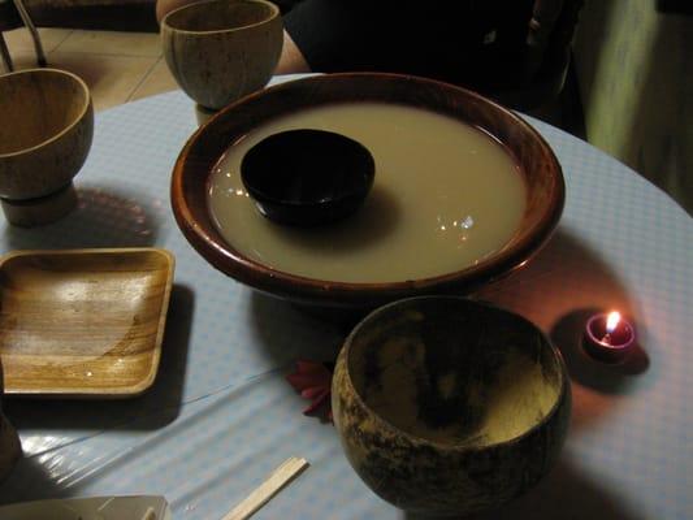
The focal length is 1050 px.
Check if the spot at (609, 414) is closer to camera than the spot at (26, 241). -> yes
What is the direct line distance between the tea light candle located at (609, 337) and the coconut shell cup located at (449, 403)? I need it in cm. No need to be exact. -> 13
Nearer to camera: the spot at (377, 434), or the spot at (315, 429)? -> spot at (377, 434)
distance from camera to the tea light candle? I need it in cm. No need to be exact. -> 71
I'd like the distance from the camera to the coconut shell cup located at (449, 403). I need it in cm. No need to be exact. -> 65
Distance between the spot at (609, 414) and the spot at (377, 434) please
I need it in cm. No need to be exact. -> 19
